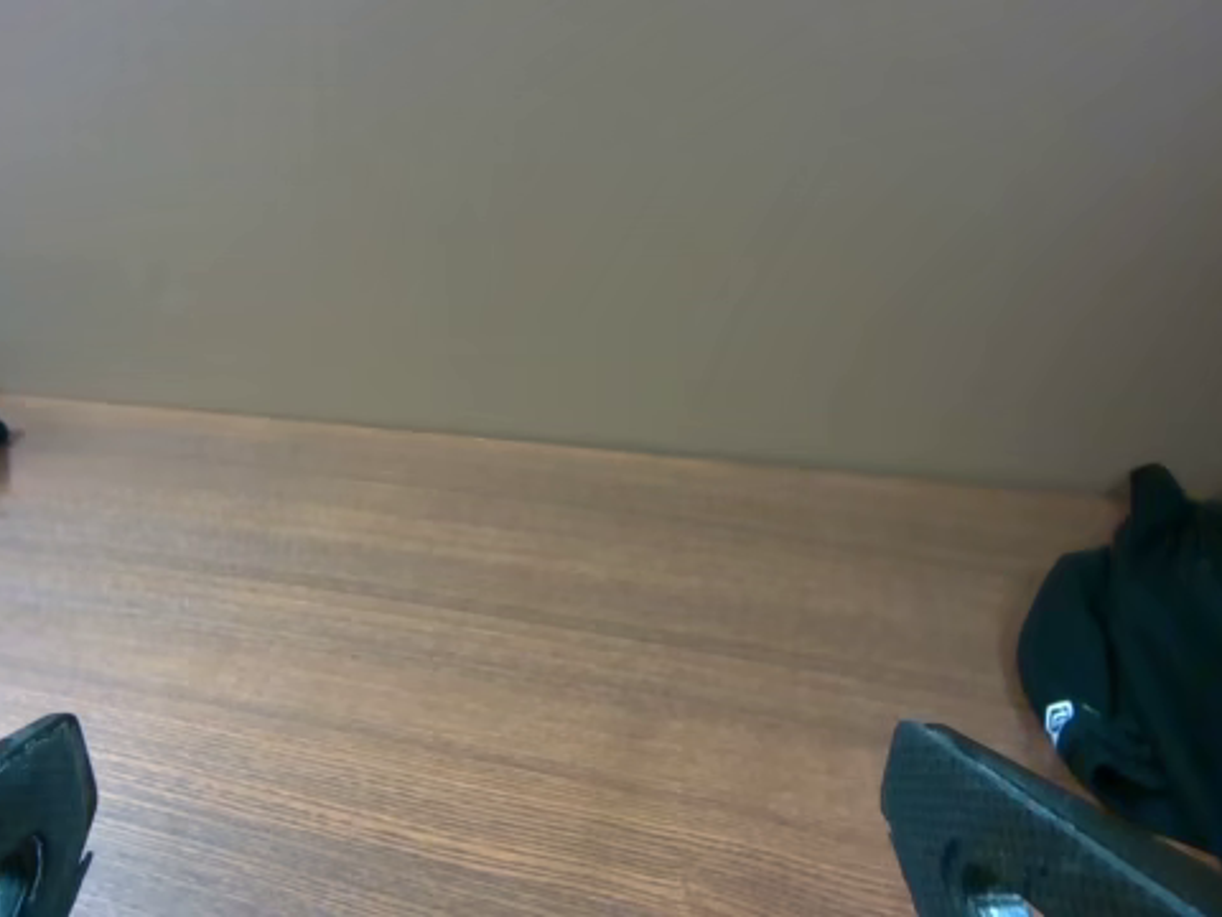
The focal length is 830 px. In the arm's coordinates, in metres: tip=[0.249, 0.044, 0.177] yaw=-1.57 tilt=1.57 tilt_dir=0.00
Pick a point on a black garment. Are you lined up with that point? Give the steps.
Black garment: pixel (1195, 737)
Where the gripper would land, going straight down: below the picture
Offset right in the picture ≈ 0.282 m
Offset up in the picture ≈ 0.190 m
Picture right, in the arm's axes = (cos(yaw), sin(yaw)) = (cos(-1.57), sin(-1.57)) = (0.001, -1.000)
Picture up, in the arm's axes = (-sin(yaw), cos(yaw)) = (1.000, 0.001)
Move = offset right · picture right + offset up · picture up = 0.282 · (0.001, -1.000) + 0.190 · (1.000, 0.001) = (0.190, -0.282) m
Goal = tip + move = (0.249, 0.044) + (0.190, -0.282) = (0.439, -0.238) m
Distance to move = √(0.190² + (-0.282)²) = 0.340 m
Lined up (within 0.02 m)? 0.340 ≥ 0.02, so no
